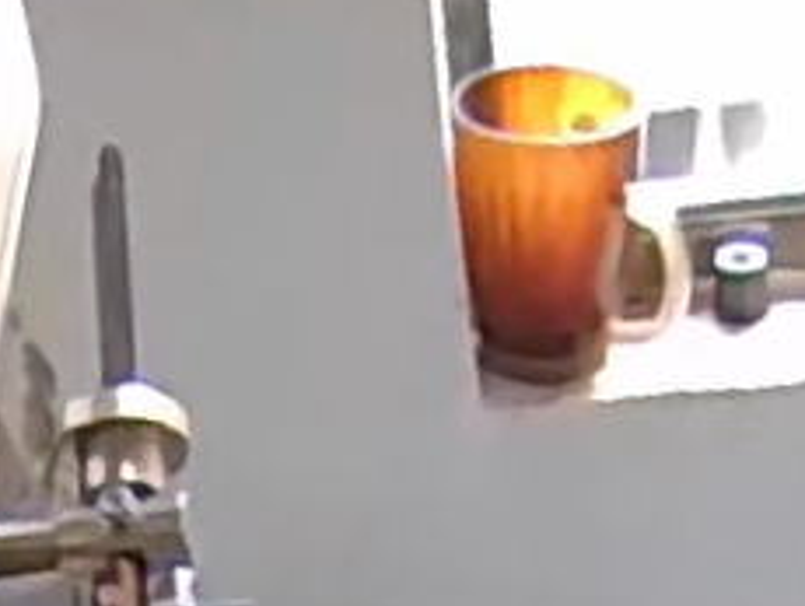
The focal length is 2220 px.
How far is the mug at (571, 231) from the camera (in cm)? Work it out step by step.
Edges: (528, 63), (575, 393)
Physical size ≈ 14.1 cm
Size in the image = √((575 − 528)² + (393 − 63)²) = 333 px
Distance = focal length × physical size ÷ size in the image = 2220 × 14.1 ÷ 333 = 94.0 cm
